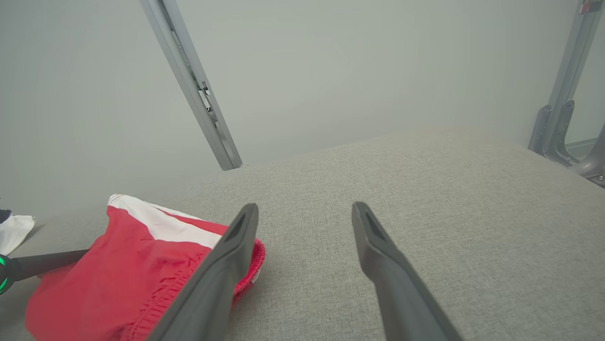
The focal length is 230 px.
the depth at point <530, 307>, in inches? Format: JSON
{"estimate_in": 5.8}
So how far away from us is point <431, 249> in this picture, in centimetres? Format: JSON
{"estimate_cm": 20.2}
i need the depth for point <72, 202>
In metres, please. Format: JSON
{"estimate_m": 0.801}
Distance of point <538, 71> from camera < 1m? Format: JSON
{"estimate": true}
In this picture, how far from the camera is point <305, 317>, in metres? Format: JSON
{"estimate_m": 0.178}
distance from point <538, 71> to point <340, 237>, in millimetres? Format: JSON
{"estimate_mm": 813}
